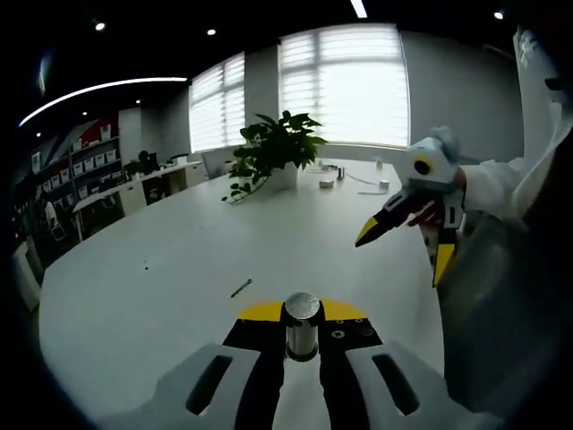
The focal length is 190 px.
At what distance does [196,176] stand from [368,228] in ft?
10.418

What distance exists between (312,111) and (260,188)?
1.876 metres

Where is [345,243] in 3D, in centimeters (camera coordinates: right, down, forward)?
(11.0, 5.8, 43.0)

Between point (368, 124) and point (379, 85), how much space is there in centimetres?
54.7

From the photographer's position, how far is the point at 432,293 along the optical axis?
0.254 m

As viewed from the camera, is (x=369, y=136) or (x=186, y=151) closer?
(x=369, y=136)

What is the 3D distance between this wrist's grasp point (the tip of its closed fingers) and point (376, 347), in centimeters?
6.4

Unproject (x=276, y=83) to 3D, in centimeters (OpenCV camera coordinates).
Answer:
(-31.7, -193.9, 221.1)

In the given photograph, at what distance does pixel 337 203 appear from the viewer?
66.9 centimetres

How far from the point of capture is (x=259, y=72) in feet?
7.298

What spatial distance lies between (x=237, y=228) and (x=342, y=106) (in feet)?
7.242

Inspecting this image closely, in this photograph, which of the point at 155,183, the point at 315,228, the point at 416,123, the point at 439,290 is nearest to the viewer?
the point at 439,290

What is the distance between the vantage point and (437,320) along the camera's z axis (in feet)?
0.661

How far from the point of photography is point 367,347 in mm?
60

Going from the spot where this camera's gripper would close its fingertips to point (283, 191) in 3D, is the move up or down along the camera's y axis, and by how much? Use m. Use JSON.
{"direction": "up", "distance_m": 0.178}

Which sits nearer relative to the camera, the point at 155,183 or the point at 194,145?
the point at 155,183

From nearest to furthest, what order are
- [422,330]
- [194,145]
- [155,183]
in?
1. [422,330]
2. [155,183]
3. [194,145]

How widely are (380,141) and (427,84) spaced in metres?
1.018

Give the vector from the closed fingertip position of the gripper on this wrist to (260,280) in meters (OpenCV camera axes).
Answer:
(-0.070, 0.054, 0.208)

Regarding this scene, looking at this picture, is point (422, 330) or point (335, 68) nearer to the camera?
point (422, 330)

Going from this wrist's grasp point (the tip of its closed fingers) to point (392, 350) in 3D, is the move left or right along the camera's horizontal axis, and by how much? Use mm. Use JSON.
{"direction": "right", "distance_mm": 33}

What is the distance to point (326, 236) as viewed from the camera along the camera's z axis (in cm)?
46.2

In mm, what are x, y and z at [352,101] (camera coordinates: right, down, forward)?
(670, -1443, 1950)

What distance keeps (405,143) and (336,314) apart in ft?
7.839

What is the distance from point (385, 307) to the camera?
249 mm

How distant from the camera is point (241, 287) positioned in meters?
0.307

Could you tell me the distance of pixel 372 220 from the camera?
270 millimetres
